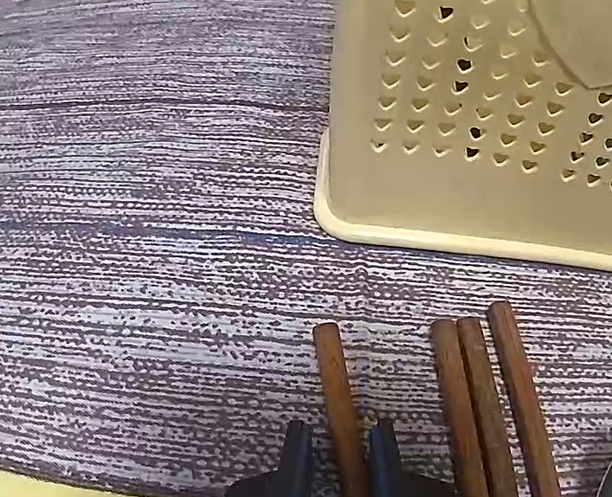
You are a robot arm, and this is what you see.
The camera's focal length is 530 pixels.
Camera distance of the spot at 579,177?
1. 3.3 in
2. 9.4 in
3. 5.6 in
3
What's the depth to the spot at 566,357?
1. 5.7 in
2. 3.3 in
1
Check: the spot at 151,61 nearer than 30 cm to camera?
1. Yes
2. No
1
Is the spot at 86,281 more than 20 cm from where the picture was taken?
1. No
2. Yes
1
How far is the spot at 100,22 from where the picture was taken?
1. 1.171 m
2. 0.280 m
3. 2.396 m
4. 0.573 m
2
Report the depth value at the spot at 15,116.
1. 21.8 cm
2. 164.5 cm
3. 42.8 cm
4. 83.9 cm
1
